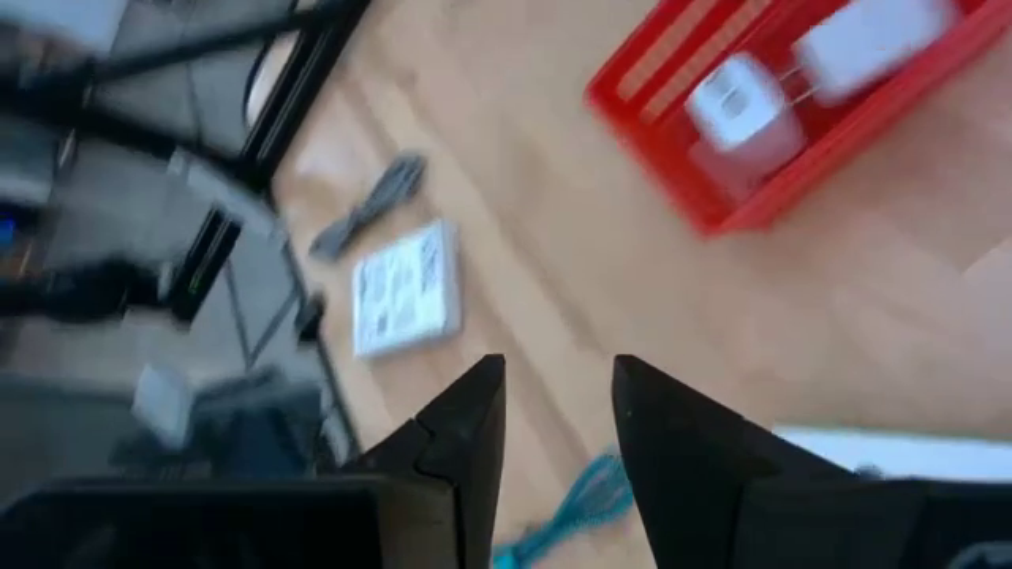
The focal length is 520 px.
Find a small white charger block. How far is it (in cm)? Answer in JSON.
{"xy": [405, 285], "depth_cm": 40.7}
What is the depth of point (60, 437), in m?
1.06
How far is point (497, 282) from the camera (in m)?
0.37
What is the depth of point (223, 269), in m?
0.71
